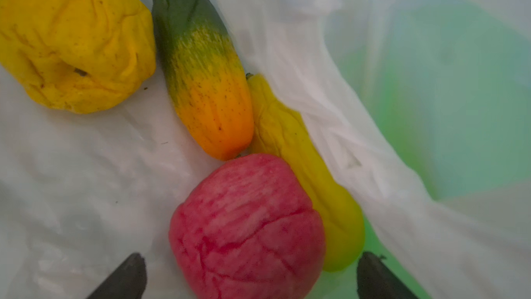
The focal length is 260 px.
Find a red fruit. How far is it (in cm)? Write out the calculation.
Position in the image: (247, 242)
Endpoints: (185, 279), (311, 205)
Apparent size = sqrt((311 - 185)^2 + (279 - 205)^2) = 146 px
Real size ≈ 6.5 cm
Depth = focal length * real size / apparent size = 260 * 6.5 / 146 = 11.6 cm
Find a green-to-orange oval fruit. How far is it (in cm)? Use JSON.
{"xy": [202, 69], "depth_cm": 13.8}
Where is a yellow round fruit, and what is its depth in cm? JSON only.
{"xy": [69, 26], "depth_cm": 10.8}
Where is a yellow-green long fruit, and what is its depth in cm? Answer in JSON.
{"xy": [309, 182], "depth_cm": 13.8}
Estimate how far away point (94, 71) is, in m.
0.121
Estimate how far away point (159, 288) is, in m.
0.136
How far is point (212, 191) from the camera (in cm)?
11.9
